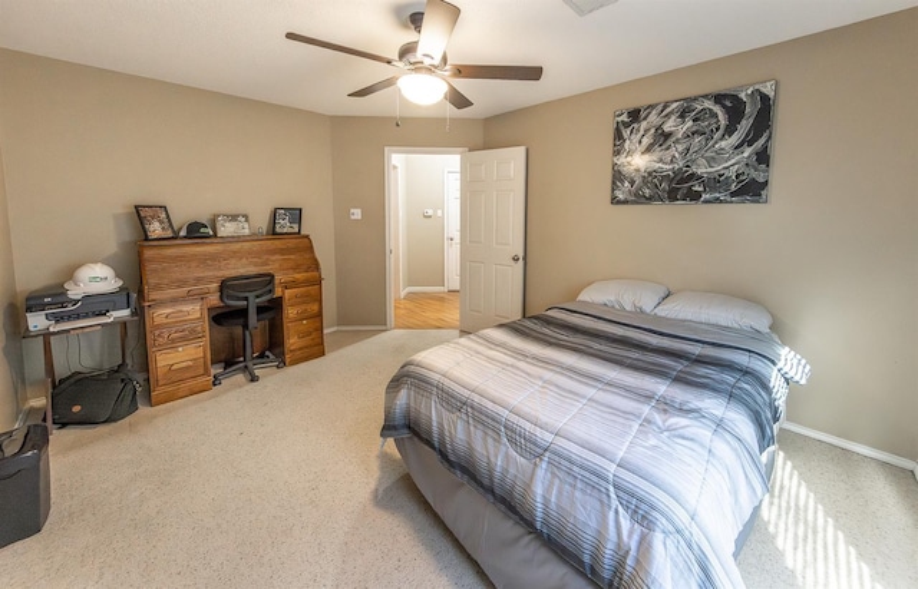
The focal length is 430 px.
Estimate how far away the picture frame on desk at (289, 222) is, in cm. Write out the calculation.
Opposite edges: (272, 221), (302, 221)
Real span ≈ 29.4 cm
Span in pixels = 302 - 272 = 30 px
Distance from the camera = focal length × real span / span in pixels = 430 × 29.4 / 30 = 421.4 cm
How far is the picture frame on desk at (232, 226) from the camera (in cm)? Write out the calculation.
Opposite edges: (214, 225), (249, 224)
Real span ≈ 31.6 cm
Span in pixels = √((249 - 214)² + (225 - 224)²) = 35 px
Distance from the camera = focal length × real span / span in pixels = 430 × 31.6 / 35 = 388.2 cm
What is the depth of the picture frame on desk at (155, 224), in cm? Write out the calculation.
Opposite edges: (134, 205), (175, 237)
Real span ≈ 40.1 cm
Span in pixels = √((175 - 134)² + (237 - 205)²) = 52 px
Distance from the camera = focal length × real span / span in pixels = 430 × 40.1 / 52 = 331.6 cm
